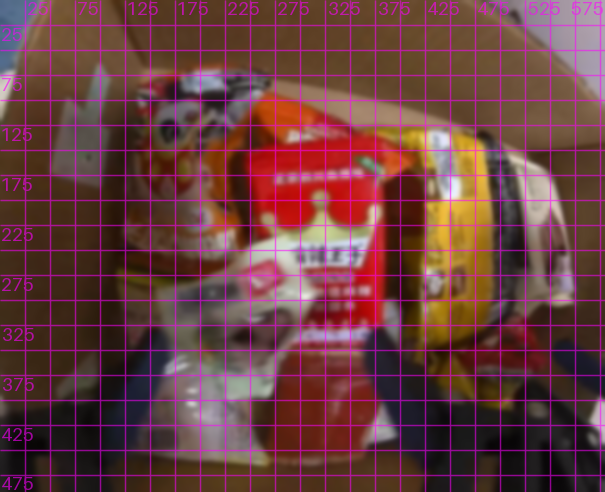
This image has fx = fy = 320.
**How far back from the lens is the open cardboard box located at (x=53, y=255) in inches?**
Roughly 3.6 inches.

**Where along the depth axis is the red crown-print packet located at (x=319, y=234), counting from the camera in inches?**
Roughly 5.4 inches.

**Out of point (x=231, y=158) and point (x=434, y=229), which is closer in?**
Point (x=231, y=158).

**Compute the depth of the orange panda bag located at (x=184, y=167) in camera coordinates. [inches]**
Roughly 5.0 inches.

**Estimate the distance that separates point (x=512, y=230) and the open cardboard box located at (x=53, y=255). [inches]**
Roughly 9.7 inches.

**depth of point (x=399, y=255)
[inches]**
Roughly 7.2 inches.

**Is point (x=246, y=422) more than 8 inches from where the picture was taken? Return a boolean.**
False

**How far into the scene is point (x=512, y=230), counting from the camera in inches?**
Roughly 7.0 inches.

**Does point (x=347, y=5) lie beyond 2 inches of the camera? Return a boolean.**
True

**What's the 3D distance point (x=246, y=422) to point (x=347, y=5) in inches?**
Roughly 7.7 inches.

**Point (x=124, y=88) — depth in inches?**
Roughly 5.0 inches.

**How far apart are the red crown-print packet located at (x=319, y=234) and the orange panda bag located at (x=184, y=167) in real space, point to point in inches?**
Roughly 2.5 inches.

